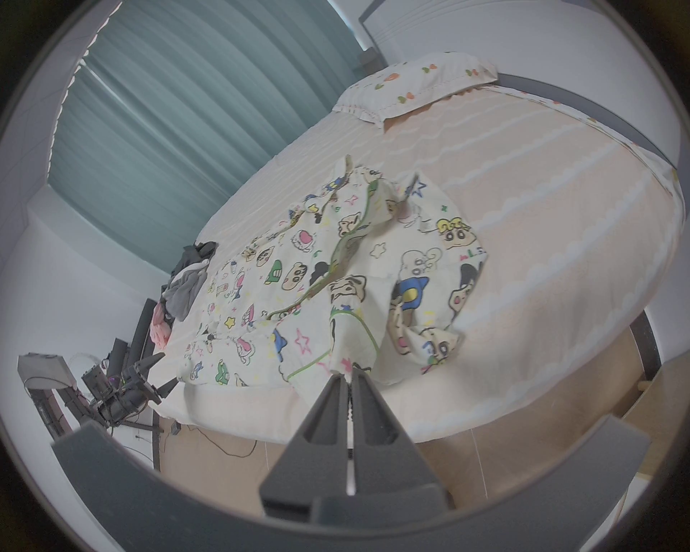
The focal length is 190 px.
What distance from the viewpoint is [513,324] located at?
115mm

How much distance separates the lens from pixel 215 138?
107.8cm

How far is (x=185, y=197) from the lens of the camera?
4.402 ft

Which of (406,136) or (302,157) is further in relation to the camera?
(302,157)

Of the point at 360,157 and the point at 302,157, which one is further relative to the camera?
the point at 302,157

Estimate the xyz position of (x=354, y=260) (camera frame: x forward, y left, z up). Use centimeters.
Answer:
(22.1, -1.2, 1.9)

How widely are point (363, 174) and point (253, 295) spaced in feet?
0.938

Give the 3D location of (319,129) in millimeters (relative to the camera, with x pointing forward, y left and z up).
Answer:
(791, 130, 744)

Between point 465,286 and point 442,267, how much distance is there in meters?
0.025

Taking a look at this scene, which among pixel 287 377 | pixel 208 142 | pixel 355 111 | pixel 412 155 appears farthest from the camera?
pixel 208 142

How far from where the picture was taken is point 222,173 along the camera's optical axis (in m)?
1.301

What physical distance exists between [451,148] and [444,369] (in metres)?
0.314

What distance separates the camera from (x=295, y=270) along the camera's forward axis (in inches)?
11.35

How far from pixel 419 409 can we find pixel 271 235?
1.271 feet

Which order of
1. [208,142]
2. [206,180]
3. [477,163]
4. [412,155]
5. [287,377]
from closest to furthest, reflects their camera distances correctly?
1. [287,377]
2. [477,163]
3. [412,155]
4. [208,142]
5. [206,180]

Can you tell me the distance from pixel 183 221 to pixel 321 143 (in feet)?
5.957

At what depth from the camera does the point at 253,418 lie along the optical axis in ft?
0.667

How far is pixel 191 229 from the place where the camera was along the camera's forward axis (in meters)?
1.589

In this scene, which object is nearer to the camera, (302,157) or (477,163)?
(477,163)

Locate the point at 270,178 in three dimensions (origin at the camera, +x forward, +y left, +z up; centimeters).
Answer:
(76.6, 34.4, 45.6)

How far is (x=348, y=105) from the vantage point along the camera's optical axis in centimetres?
66.1

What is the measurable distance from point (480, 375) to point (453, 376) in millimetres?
22

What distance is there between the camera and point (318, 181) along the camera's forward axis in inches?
16.61
